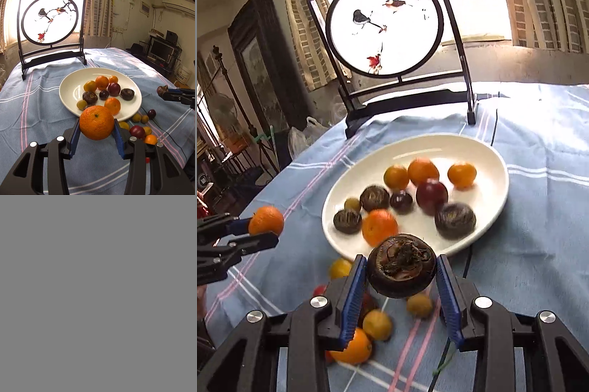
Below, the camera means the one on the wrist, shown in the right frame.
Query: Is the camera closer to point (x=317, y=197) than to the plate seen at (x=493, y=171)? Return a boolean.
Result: False
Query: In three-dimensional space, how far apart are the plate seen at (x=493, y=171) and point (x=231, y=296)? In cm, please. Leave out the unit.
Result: 45.1
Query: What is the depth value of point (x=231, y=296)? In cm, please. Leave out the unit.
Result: 26.9
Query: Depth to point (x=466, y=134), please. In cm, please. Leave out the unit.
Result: 42.0
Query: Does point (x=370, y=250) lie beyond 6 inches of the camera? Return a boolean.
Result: True
